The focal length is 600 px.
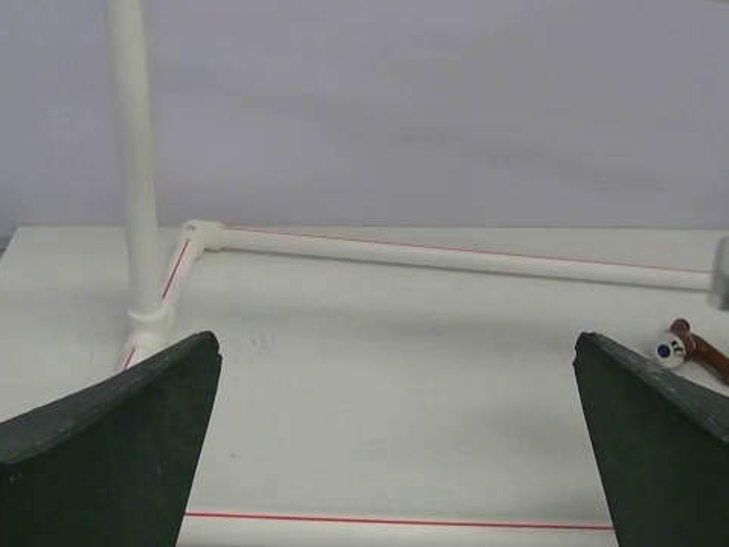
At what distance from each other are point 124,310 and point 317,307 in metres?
0.196

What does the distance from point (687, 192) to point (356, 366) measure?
615 mm

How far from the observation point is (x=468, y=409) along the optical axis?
0.551m

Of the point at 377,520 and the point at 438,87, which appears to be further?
the point at 438,87

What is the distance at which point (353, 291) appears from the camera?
26.98 inches

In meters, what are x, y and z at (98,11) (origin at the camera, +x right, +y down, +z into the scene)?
(-0.268, -0.264, 0.617)

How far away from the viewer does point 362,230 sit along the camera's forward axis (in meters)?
0.802

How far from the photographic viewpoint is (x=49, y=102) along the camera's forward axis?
662 mm

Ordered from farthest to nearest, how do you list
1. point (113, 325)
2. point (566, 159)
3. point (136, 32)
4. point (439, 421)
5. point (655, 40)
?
point (566, 159) > point (655, 40) > point (113, 325) > point (439, 421) > point (136, 32)

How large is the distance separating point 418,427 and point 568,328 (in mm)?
244

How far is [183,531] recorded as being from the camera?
42.4cm

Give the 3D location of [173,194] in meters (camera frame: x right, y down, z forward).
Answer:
(-0.233, -0.097, 0.747)

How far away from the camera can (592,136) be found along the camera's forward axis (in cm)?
79.2

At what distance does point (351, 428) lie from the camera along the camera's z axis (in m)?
0.519

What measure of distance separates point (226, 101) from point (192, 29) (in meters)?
0.083

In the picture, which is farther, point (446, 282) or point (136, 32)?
point (446, 282)

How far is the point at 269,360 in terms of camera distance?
579 mm
